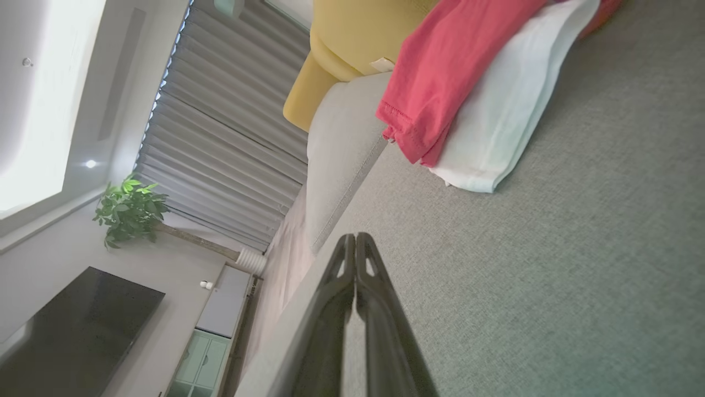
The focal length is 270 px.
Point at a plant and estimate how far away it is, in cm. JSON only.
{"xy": [129, 212], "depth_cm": 286.5}
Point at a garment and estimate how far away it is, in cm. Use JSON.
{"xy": [471, 80], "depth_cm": 17.6}
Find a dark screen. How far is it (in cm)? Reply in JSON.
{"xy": [71, 325], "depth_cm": 194.2}
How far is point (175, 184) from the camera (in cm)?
371.9
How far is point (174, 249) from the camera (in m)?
3.289
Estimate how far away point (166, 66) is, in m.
3.092
